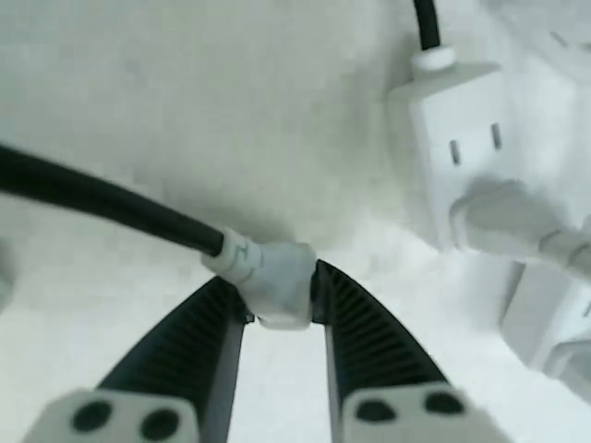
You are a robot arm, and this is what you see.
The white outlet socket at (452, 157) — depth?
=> Roughly 124 millimeters from the viewpoint.
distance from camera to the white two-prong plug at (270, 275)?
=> Roughly 113 millimeters.
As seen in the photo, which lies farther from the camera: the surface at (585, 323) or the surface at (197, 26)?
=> Looks like the surface at (585, 323).
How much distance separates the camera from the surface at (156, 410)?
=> The depth is 73 millimeters.
